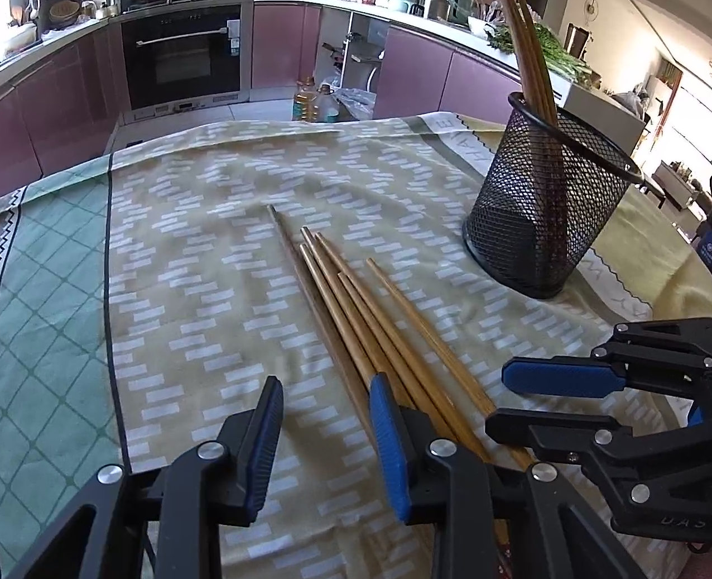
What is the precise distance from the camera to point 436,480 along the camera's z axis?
71 mm

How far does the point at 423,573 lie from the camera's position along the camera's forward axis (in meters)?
0.090

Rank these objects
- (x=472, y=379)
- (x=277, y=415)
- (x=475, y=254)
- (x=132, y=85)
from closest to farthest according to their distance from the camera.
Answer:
(x=277, y=415)
(x=472, y=379)
(x=475, y=254)
(x=132, y=85)

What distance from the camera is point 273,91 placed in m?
2.055

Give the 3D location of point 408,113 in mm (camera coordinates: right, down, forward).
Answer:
(207, -652, 1153)

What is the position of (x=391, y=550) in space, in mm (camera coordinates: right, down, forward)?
(15, 92, 95)

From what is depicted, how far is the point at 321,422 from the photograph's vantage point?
12.4 centimetres

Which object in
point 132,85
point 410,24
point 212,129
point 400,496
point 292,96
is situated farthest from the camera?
point 292,96

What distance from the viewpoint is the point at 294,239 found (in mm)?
184

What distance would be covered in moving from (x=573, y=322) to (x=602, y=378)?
6.5 centimetres

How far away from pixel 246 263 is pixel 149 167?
121 millimetres

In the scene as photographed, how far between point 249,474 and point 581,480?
15.1 centimetres

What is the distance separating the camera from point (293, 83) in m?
2.080

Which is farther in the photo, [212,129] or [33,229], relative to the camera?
[212,129]

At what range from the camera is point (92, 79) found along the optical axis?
1080 mm

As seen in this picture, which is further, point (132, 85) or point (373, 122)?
point (132, 85)

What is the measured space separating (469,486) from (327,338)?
9.5 centimetres

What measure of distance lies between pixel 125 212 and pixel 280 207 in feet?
0.328

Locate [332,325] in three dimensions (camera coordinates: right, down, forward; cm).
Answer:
(-1.0, 1.6, 15.3)

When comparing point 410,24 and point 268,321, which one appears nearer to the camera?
point 268,321

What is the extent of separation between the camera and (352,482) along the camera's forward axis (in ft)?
0.362

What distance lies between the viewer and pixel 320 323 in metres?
0.152

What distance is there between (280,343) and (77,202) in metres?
0.182
